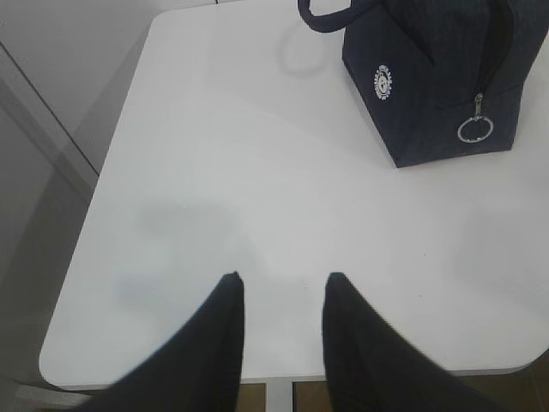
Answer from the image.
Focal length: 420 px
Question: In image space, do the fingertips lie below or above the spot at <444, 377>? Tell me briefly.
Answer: The fingertips appear above the spot at <444, 377> in the image.

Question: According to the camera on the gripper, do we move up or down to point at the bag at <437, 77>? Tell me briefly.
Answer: In the picture, up.

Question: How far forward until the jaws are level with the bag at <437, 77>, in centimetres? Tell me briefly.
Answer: About 26.0 centimeters along the axis.

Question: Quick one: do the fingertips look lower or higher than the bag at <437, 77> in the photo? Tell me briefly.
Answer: In the photo, the fingertips appear lower than the bag at <437, 77>.

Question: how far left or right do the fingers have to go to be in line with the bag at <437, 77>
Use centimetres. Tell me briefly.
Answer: 12.9 centimeters right, more or less.

